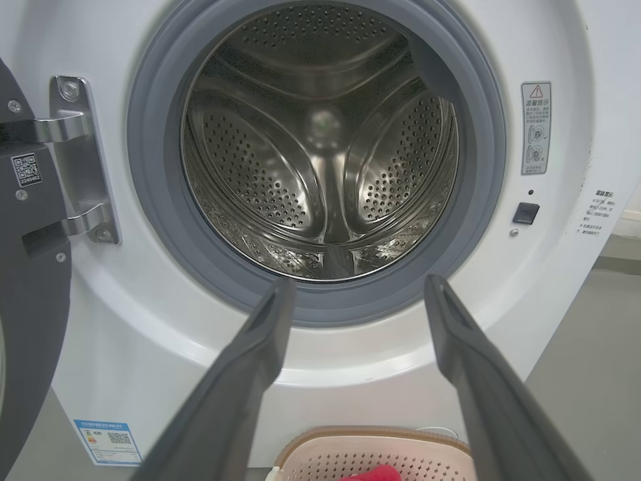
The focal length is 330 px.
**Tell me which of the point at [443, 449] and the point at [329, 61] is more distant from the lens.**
point at [329, 61]

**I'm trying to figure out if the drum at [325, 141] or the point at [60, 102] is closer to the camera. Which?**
point at [60, 102]

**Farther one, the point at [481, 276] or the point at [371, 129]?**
point at [371, 129]

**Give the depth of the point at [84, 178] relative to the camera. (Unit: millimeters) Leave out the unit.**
302

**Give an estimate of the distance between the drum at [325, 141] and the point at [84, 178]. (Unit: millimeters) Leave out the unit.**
438

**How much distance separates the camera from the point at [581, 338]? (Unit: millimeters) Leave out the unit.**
878

